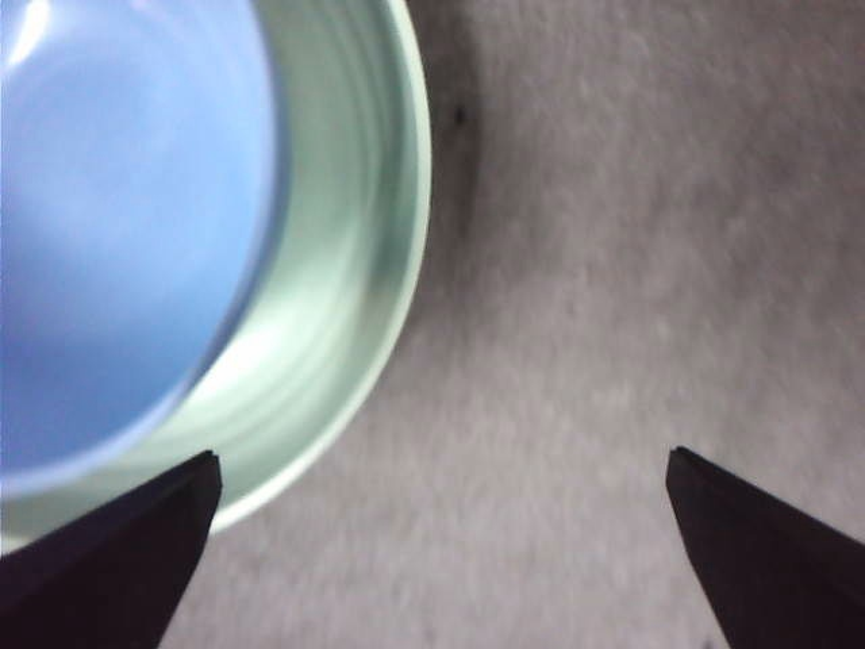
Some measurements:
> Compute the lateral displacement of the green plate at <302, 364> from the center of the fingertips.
1.6 inches to the left
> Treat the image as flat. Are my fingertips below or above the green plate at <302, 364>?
below
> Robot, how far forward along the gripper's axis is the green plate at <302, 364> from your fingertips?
2.1 inches
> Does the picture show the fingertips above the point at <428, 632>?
yes
